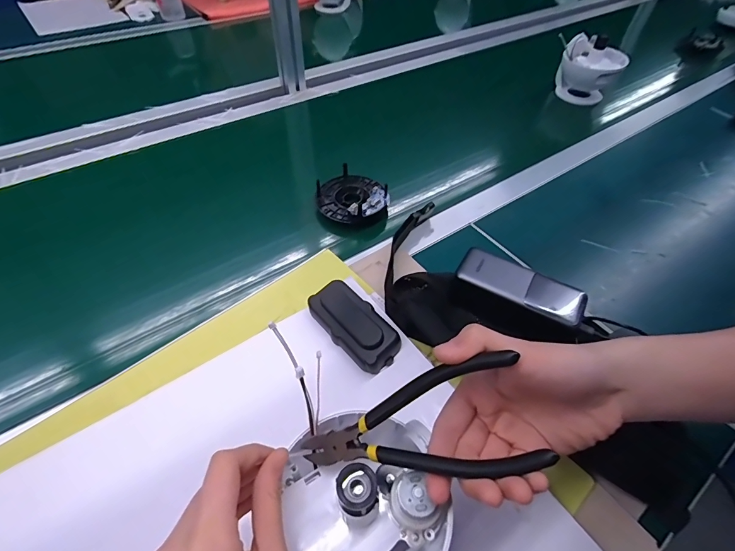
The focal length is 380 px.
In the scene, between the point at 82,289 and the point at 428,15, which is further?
the point at 428,15

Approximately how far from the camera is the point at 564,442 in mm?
231

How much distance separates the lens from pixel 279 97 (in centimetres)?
74.7

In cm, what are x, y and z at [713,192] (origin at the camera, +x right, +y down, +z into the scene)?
(55.1, -13.2, 59.9)

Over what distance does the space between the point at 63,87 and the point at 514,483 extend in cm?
215.7

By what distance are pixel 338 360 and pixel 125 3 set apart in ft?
4.061

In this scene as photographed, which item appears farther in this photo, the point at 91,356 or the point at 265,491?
the point at 91,356

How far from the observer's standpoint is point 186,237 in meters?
0.928

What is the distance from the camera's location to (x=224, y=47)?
1352mm

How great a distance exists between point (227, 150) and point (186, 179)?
12.1 cm

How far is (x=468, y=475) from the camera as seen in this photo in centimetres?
20.9

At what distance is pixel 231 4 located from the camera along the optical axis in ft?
3.496

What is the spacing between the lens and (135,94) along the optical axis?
1.745 metres

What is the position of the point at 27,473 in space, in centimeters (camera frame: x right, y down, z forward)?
(-28.1, 16.3, 31.0)

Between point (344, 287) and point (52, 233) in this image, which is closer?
point (344, 287)

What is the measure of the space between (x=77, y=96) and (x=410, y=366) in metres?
2.026

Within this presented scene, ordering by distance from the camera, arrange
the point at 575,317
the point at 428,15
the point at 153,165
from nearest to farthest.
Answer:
the point at 575,317, the point at 153,165, the point at 428,15

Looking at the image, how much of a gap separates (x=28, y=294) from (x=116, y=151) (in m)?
0.376

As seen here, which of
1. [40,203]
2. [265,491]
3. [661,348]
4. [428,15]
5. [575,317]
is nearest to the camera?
[265,491]

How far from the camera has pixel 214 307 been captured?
42.8 centimetres

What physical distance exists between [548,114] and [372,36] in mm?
802

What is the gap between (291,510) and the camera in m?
0.247

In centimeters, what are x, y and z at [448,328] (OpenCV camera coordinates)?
(8.5, 5.6, 39.4)
